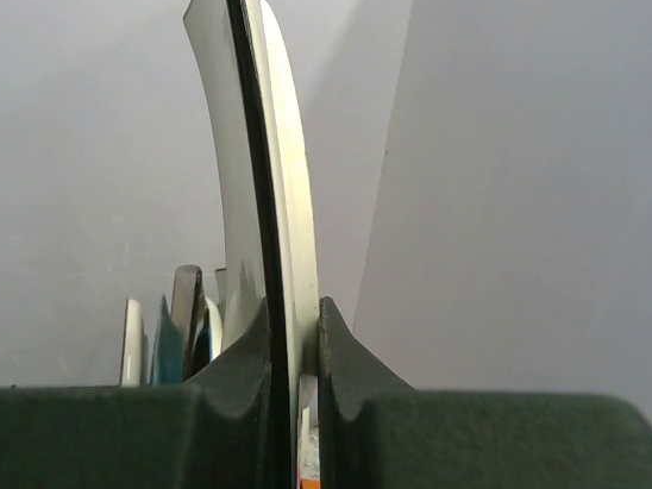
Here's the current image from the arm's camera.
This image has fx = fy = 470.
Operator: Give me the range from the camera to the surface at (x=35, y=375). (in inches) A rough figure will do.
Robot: 23 inches
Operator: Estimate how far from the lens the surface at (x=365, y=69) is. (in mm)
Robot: 717 millimeters
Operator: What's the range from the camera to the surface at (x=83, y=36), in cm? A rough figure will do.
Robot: 49 centimeters
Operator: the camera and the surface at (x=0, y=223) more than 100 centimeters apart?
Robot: no
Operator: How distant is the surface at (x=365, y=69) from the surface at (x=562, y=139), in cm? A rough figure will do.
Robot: 30 centimeters
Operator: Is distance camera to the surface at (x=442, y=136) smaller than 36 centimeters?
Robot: no
